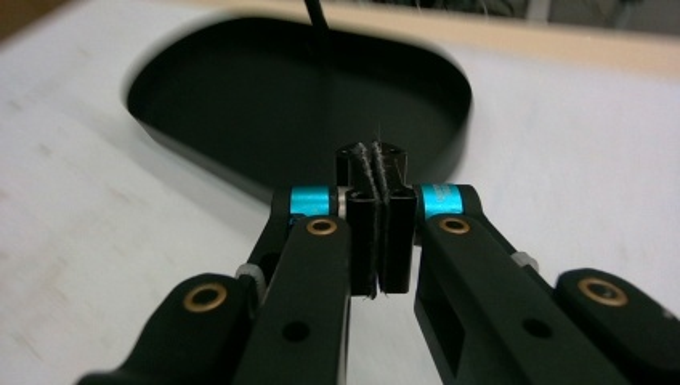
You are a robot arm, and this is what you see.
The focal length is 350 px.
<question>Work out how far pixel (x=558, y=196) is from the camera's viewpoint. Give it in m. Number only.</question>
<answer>0.19</answer>
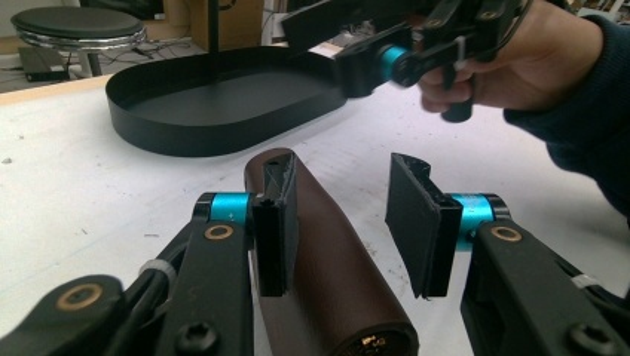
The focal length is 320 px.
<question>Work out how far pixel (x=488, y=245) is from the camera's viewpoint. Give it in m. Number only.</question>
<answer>0.07</answer>
